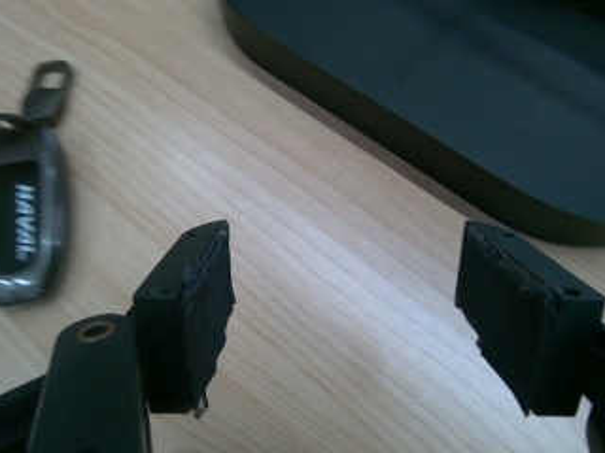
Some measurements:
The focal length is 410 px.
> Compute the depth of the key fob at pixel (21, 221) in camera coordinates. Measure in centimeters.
Maybe 18.1 cm.
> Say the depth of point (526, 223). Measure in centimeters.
Roughly 18.4 cm.
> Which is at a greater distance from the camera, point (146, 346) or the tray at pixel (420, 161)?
It would be the tray at pixel (420, 161).
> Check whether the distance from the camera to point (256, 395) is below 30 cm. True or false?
True.
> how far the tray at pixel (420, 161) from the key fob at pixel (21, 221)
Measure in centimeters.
It comes to 18.4 cm.
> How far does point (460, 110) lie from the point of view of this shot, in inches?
Looks like 8.6 in.
